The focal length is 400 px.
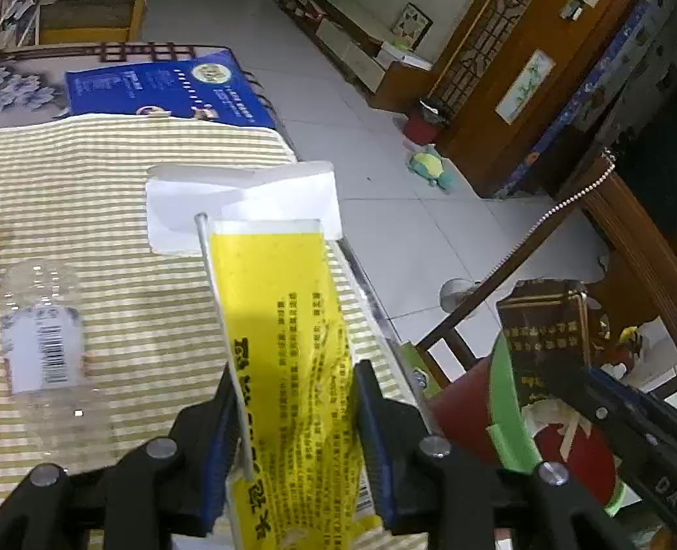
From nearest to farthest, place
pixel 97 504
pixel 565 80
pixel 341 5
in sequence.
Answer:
pixel 97 504, pixel 565 80, pixel 341 5

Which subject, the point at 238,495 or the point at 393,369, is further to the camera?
the point at 393,369

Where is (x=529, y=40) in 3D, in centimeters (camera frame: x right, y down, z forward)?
(112.0, -131.4, 180.7)

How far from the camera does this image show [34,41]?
3.676 ft

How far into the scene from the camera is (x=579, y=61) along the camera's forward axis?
1657 millimetres

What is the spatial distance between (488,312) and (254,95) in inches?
58.88

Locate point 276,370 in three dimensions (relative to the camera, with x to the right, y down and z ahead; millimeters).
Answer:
(-15, 23, 93)

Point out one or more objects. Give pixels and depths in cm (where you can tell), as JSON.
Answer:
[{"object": "clear plastic bottle", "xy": [43, 344]}, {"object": "folded white sheet", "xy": [238, 200], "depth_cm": 12.8}, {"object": "yellow wrapper", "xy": [287, 357], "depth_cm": 9.5}]

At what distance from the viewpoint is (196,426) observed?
0.269 feet

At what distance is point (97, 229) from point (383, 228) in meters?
1.49

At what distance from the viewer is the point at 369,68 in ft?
8.01

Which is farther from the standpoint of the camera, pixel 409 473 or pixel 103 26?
pixel 103 26

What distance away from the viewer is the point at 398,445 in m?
0.08

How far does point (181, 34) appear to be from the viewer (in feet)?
7.06

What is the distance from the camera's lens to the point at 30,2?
887mm

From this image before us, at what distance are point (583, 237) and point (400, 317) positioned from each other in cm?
229.2

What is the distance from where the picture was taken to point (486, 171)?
227.6 cm

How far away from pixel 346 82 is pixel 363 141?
76.3 centimetres
